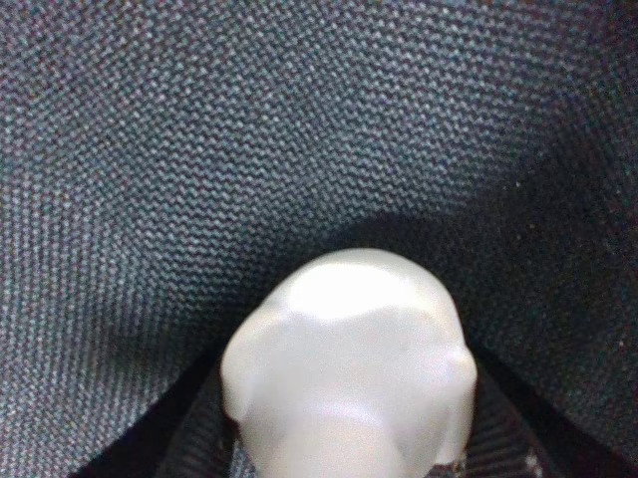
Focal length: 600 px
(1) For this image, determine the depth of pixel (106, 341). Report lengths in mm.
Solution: 133 mm.
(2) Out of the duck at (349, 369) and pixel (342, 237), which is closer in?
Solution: The duck at (349, 369).
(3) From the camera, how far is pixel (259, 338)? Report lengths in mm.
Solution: 101 mm.
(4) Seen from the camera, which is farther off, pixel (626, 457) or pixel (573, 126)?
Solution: Pixel (626, 457).
